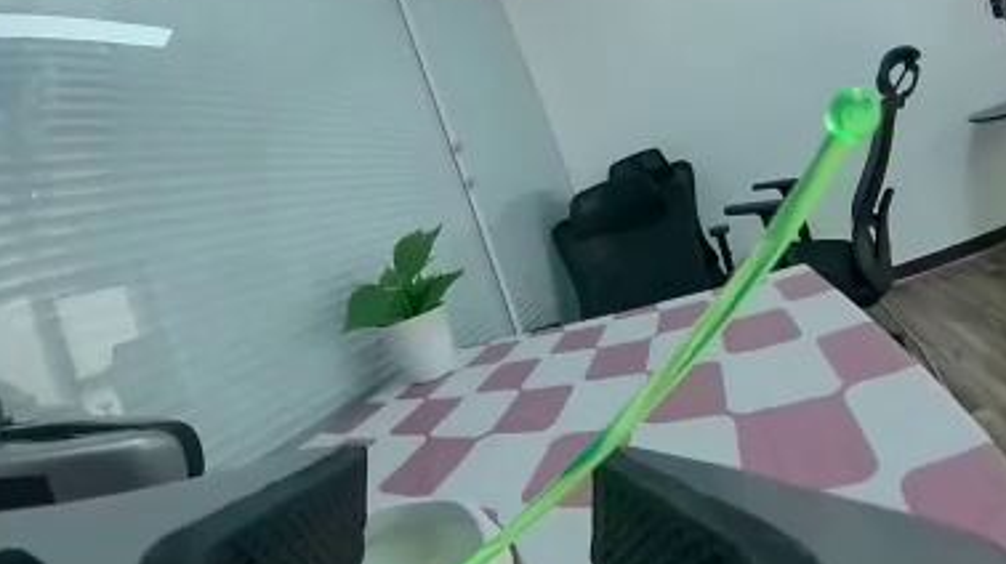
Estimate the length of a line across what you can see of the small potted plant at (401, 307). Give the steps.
Actual size ≈ 19.6 cm
Edges: (398, 364), (406, 237)
Size in the image = √((406 − 398)² + (364 − 237)²) = 127 px
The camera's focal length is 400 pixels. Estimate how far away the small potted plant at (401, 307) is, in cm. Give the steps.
Distance from the camera = focal length × actual size / size in the image = 400 × 19.6 / 127 = 61.7 cm
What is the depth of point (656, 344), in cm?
42.0
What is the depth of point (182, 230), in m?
0.464
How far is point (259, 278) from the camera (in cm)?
54.4
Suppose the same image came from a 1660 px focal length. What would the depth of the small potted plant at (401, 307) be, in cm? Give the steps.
Distance from the camera = focal length × actual size / size in the image = 1660 × 19.6 / 127 = 256.2 cm
